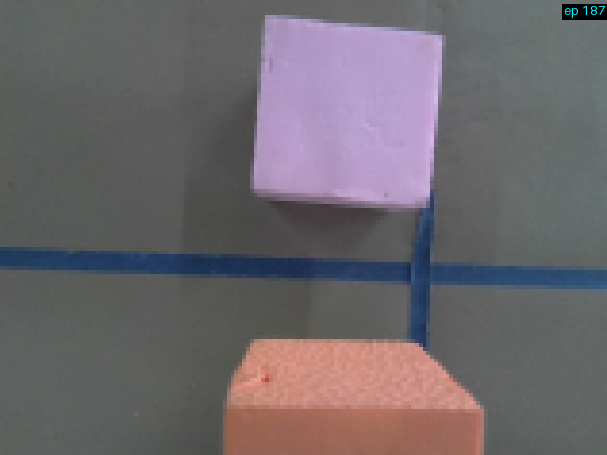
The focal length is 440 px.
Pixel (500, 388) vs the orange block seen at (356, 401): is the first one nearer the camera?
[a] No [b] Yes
a
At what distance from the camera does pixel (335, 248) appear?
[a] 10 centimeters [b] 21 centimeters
b
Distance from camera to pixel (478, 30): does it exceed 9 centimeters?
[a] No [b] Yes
b
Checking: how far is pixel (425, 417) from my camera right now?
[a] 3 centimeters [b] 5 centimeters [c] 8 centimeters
c
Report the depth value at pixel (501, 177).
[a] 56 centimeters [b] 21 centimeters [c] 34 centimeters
b
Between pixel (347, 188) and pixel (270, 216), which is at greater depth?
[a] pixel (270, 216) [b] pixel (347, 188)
a
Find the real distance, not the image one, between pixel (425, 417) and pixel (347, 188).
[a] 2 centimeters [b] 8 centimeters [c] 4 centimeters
b
